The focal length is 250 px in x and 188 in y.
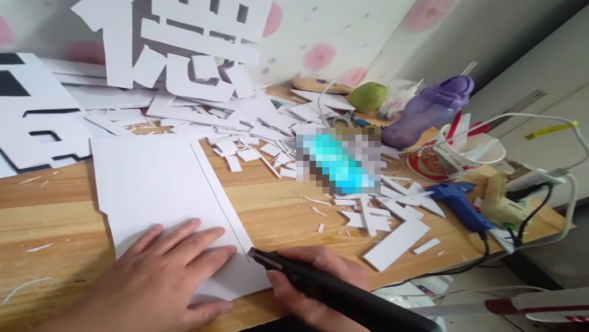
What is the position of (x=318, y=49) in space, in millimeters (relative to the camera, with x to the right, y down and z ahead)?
(48, -349, 623)

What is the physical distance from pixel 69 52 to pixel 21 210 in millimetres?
375

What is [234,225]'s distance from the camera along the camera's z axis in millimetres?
278

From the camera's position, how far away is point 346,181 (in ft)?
1.26

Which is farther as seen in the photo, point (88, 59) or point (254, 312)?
point (88, 59)

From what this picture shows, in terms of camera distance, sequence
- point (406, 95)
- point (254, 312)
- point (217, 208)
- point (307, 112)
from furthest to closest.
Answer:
point (406, 95) > point (307, 112) > point (217, 208) > point (254, 312)

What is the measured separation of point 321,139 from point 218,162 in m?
0.20

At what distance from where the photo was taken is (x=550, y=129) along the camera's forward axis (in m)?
0.44

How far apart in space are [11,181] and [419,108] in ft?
2.04

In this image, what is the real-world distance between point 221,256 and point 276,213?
0.12 metres

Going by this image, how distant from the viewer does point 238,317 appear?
0.676 feet

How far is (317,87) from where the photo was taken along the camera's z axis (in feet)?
2.14

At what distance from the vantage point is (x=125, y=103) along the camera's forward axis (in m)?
0.40

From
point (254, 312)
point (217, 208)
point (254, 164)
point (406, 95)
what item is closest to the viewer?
point (254, 312)

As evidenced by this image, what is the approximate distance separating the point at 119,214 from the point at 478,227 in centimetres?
49.8

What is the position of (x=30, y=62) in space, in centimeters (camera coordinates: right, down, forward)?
(-40.7, -21.5, 34.0)

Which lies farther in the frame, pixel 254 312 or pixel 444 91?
pixel 444 91

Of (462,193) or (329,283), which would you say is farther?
(462,193)

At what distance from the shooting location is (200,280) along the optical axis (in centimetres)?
18.9

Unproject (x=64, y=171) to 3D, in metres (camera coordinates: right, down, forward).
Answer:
(-0.290, 0.007, 0.267)

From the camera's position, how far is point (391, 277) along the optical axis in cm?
29.8

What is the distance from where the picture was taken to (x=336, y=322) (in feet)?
0.61

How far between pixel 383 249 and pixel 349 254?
5.0 centimetres
